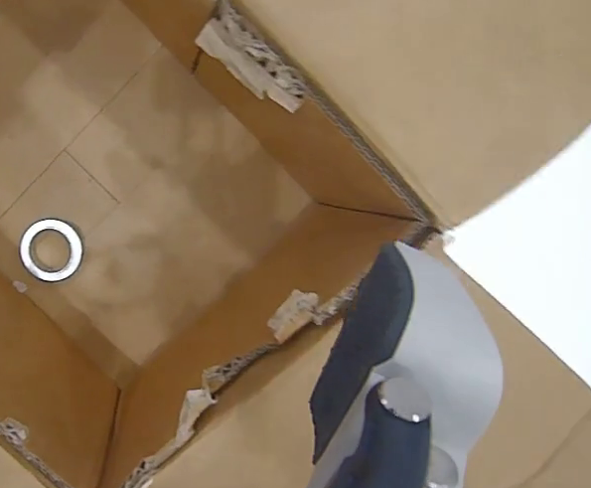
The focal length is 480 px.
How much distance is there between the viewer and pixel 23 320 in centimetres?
32.7

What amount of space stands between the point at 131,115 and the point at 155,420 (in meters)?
0.223

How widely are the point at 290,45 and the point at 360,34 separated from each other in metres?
0.030

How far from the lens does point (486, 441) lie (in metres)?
0.242

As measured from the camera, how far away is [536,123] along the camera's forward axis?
244 mm

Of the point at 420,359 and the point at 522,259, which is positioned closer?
the point at 420,359

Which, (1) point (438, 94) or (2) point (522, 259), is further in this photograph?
(2) point (522, 259)

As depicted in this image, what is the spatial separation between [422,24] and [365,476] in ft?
0.652

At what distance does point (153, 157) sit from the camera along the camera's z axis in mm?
368

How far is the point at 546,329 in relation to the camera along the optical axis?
47.4 cm

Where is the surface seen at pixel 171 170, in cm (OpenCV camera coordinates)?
(-9.8, -5.4, 37.4)

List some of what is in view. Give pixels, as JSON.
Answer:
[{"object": "ring", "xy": [52, 250]}]

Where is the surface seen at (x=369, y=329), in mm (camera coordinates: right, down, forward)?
(13, 18, 102)

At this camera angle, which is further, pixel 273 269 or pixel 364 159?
pixel 273 269

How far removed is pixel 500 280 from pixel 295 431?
271 mm

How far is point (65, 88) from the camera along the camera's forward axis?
1.118ft

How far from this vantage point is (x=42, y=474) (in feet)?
0.759

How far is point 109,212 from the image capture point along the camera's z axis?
0.367 m
